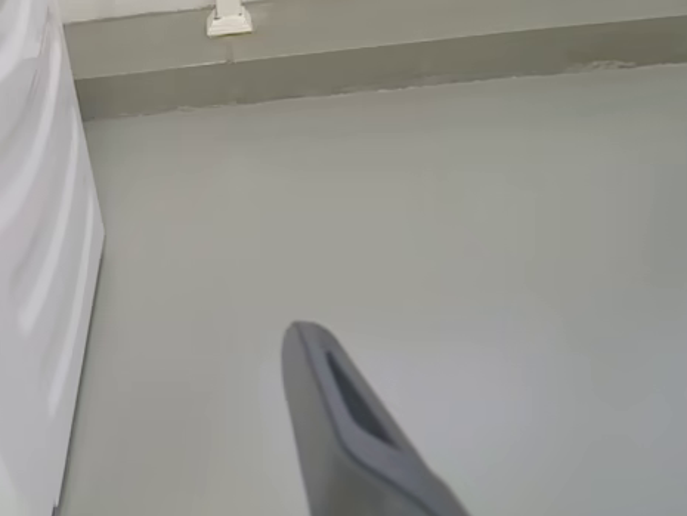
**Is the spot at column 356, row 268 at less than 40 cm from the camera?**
no

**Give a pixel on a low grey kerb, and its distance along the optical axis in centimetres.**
column 504, row 22, 113.5 cm

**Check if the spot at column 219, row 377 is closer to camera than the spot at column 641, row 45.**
yes

